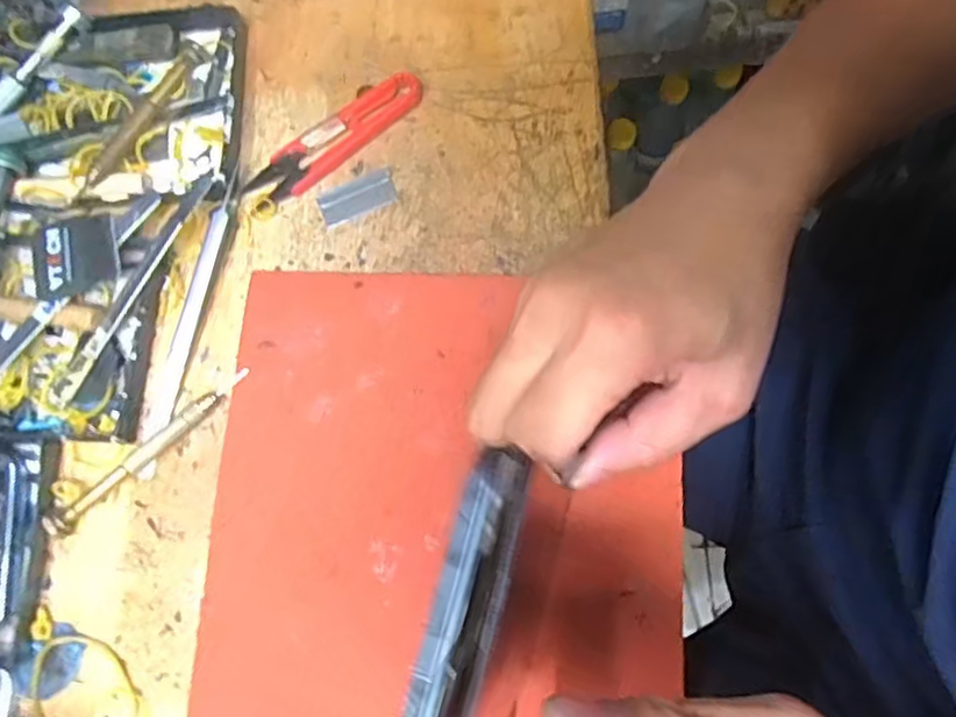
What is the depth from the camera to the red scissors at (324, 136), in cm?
34.4
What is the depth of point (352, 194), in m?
0.341
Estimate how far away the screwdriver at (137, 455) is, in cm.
31.7
